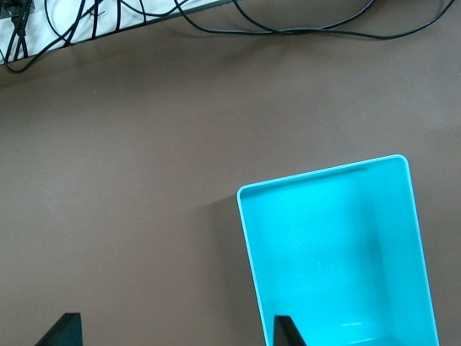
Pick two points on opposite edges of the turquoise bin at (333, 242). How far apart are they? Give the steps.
Physical size ≈ 25.4 cm
Opposite edges: (256, 292), (424, 263)
Size in the image = √((424 − 256)² + (292 − 263)²) = 170 px
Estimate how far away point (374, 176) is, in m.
0.534
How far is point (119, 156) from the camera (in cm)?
56.7
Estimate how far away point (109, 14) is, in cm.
55.5
